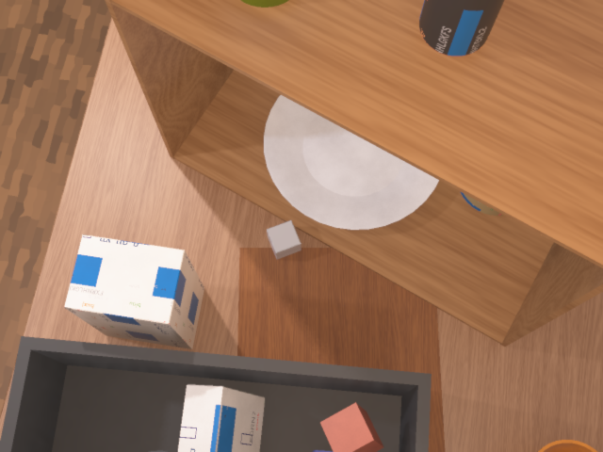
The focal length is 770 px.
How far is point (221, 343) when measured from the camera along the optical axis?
829 mm

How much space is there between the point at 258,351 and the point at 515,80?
0.41 m

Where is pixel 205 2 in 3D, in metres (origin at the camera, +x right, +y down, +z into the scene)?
(-0.073, -0.171, 0.586)

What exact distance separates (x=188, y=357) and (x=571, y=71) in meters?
0.41

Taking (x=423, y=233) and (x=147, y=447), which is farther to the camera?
(x=423, y=233)

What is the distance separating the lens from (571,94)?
0.56m

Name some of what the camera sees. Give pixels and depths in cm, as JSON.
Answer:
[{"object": "box", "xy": [136, 291], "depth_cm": 68.5}, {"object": "block", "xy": [351, 431], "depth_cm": 69.8}]

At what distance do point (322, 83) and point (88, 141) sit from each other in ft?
1.40

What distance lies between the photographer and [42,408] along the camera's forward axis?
2.469 ft

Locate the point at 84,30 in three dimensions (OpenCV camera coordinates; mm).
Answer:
(-489, -440, 1726)

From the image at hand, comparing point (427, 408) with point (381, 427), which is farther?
point (381, 427)

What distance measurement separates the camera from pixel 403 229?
0.86m

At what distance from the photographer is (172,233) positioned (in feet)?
2.84

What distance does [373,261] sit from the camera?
0.85 m

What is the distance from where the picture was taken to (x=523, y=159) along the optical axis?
1.799ft

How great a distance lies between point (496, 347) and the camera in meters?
0.83

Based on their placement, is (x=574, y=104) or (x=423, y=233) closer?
(x=574, y=104)

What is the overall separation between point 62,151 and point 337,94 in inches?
47.40
